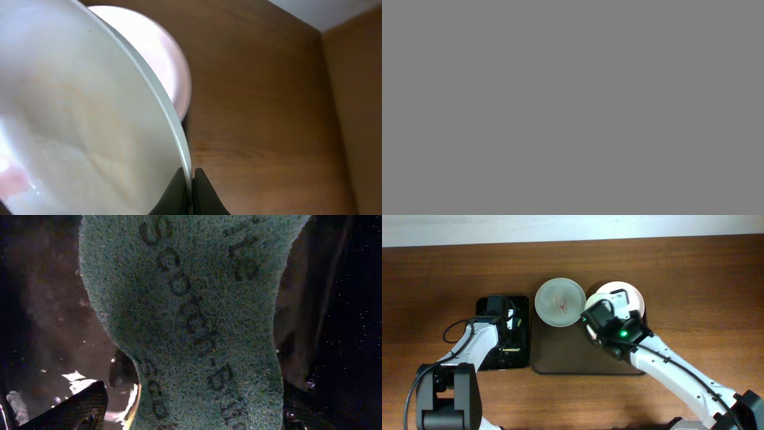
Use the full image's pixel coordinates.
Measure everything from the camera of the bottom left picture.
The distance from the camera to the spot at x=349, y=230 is 8.8 cm.
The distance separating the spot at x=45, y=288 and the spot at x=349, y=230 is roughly 14.7 cm.
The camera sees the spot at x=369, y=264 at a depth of 9.0 cm.
